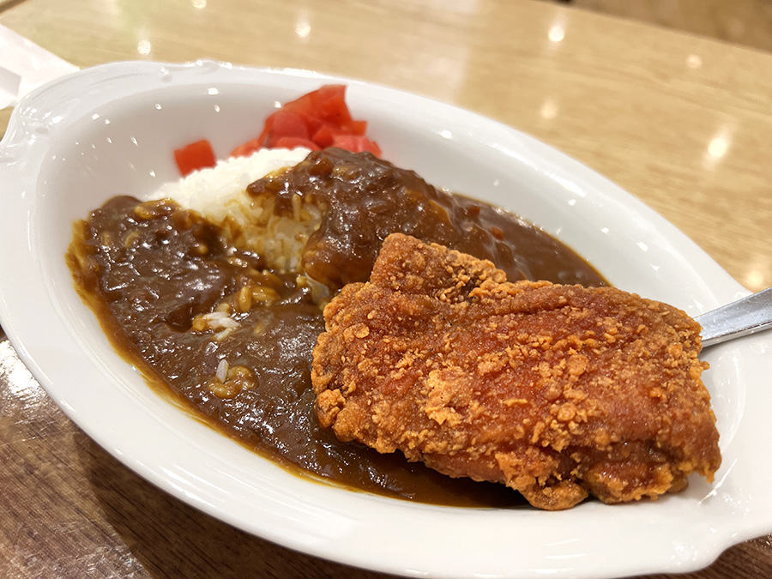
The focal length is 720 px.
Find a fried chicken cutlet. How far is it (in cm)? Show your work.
Pixel: (517, 378)
Opposite edges: (322, 334), (713, 426)
Size in pixels = √((713 - 322)² + (426 - 334)²) = 402 px
True size ≈ 12.0 cm
Distance = focal length × true size / size in pixels = 720 × 12.0 / 402 = 21.5 cm
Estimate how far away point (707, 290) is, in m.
0.264
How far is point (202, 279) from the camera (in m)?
0.265
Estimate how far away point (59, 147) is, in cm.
26.4
